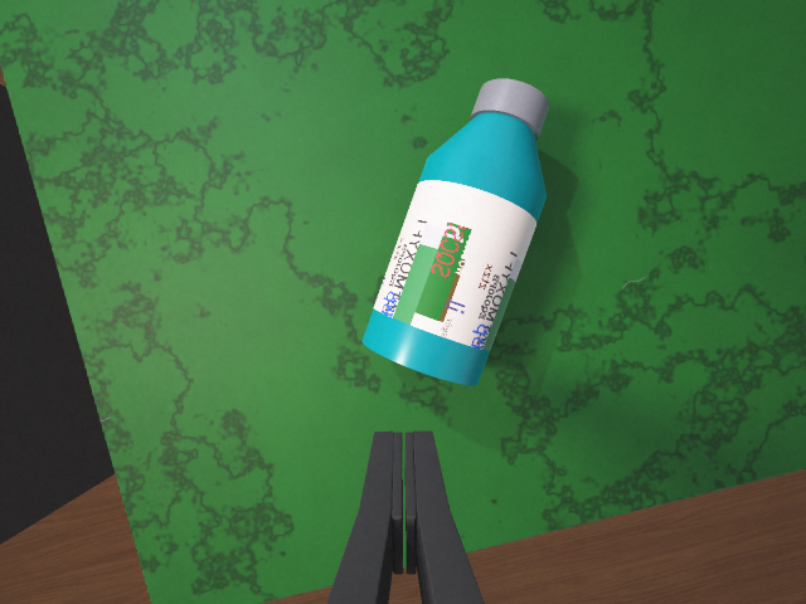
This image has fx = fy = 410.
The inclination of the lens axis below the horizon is 88 deg.
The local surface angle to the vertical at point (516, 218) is 56 deg.
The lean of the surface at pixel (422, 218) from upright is 43 deg.
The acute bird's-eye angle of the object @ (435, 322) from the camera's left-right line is 70 deg.
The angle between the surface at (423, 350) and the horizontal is 4 deg.
